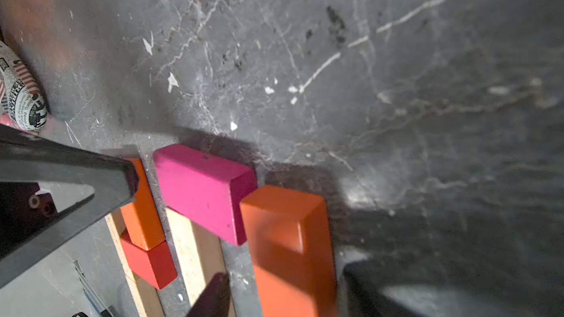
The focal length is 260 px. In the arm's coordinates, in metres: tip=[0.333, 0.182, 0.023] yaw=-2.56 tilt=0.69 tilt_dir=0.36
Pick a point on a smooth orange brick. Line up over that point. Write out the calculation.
Smooth orange brick: pixel (286, 226)
Where the gripper would land: (289, 286)
Gap right in the image: about 0.000 m
Gap up in the image: about 0.024 m
Image right, in the arm's axes = (cos(yaw), sin(yaw)) = (cos(-2.56), sin(-2.56)) = (-0.836, -0.549)
Image up, in the arm's axes = (-sin(yaw), cos(yaw)) = (0.549, -0.836)
Move = gap right * image right + gap up * image up = 0.000 * (-0.836, -0.549) + 0.024 * (0.549, -0.836) = (0.013, -0.020) m
Target = tip + move = (0.333, 0.182) + (0.013, -0.020) = (0.346, 0.162) m
Distance to move = sqrt(0.013^2 + (-0.020)^2) = 0.024 m
Already lined up (within 0.02 m)? 0.024 >= 0.02, so no
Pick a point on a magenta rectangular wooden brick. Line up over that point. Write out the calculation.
Magenta rectangular wooden brick: pixel (205, 183)
Where the gripper would land: (289, 286)
Gap right in the image: about -0.043 m
Gap up in the image: about 0.024 m
Image right, in the arm's axes = (cos(yaw), sin(yaw)) = (cos(-2.56), sin(-2.56)) = (-0.836, -0.549)
Image up, in the arm's axes = (-sin(yaw), cos(yaw)) = (0.549, -0.836)
Move = gap right * image right + gap up * image up = -0.043 * (-0.836, -0.549) + 0.024 * (0.549, -0.836) = (0.049, 0.004) m
Target = tip + move = (0.333, 0.182) + (0.049, 0.004) = (0.382, 0.186) m
Distance to move = sqrt(0.049^2 + 0.004^2) = 0.049 m
Already lined up (within 0.02 m)? 0.049 >= 0.02, so no
